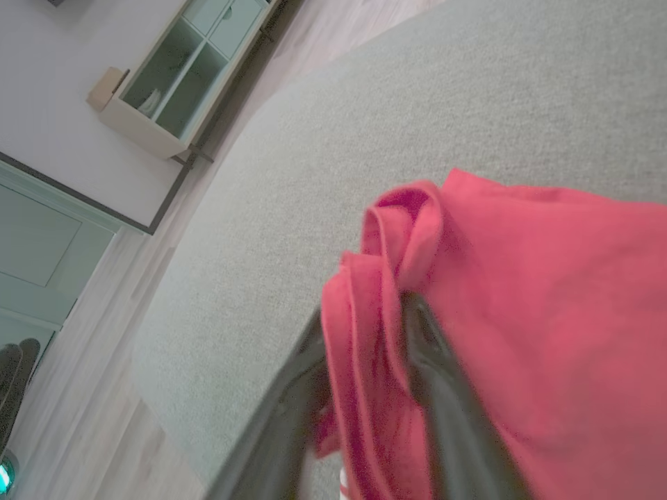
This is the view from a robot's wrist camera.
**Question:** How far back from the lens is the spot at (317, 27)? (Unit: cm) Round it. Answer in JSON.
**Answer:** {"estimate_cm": 196}

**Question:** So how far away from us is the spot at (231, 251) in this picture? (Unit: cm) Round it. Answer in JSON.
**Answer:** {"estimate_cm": 38}

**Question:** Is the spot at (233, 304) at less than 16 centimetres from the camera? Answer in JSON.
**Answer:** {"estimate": false}

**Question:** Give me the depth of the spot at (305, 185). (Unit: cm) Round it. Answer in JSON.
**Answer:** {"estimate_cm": 32}

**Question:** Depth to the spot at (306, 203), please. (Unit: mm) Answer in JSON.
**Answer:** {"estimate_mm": 301}

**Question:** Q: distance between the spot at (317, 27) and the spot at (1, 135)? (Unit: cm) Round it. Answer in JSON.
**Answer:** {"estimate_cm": 160}

